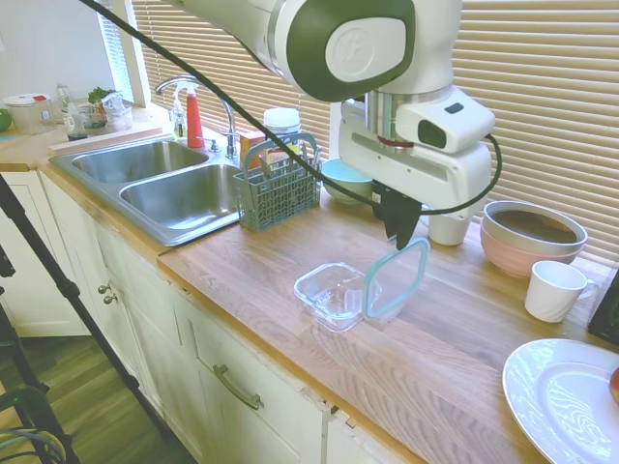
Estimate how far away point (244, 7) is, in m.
0.364
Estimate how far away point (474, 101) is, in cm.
36.9
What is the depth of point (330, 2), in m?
0.278
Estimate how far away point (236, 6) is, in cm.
36.2
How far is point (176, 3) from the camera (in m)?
0.340
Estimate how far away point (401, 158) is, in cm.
42.4
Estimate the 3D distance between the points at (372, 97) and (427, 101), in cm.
5.3
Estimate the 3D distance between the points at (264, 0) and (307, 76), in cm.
9.8
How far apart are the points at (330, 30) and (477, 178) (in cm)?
19.4
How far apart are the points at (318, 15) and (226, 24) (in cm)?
13.2
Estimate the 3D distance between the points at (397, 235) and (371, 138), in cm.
13.2
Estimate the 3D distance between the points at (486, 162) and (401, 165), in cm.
9.0
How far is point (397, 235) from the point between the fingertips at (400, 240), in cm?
2.0
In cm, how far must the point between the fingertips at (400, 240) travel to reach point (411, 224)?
3.7
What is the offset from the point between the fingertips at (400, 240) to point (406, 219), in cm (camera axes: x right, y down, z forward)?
-0.4, -2.6, -4.5
